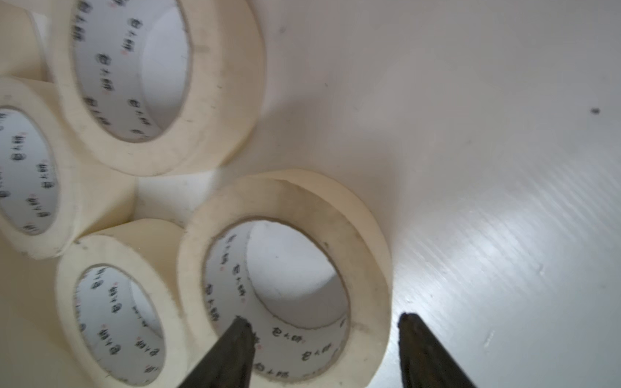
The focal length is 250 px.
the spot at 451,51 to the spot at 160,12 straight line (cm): 17.4
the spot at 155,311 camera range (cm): 15.1
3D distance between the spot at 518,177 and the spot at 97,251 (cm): 24.0
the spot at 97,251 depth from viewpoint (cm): 15.9
